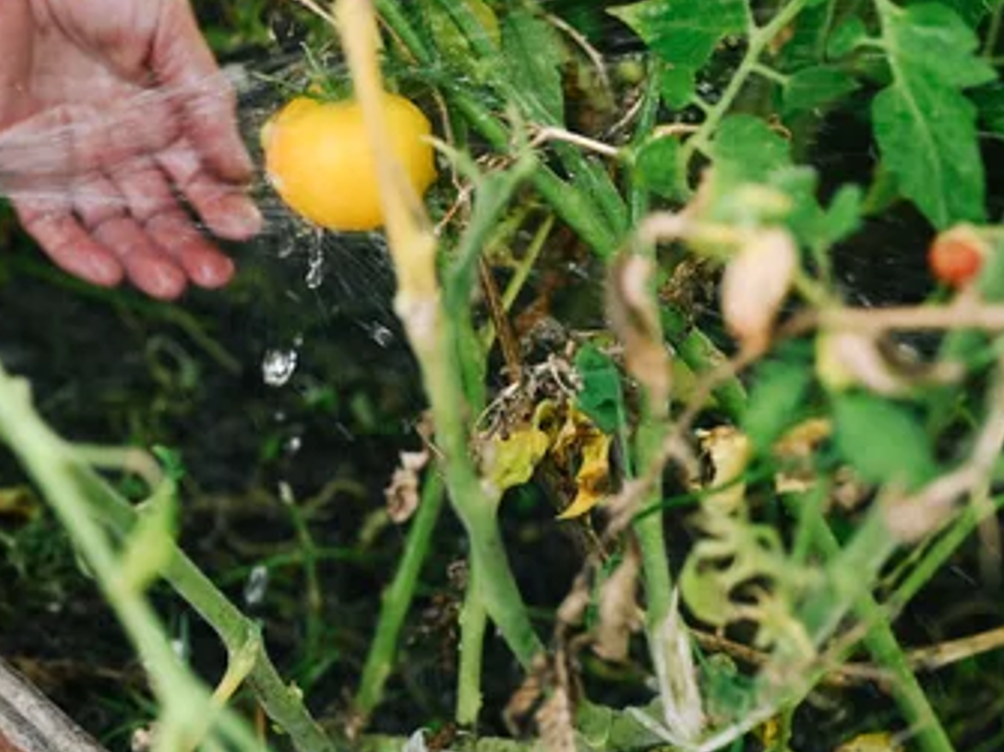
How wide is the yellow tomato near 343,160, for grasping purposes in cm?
6.7 cm
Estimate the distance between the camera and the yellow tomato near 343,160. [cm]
107.4 cm
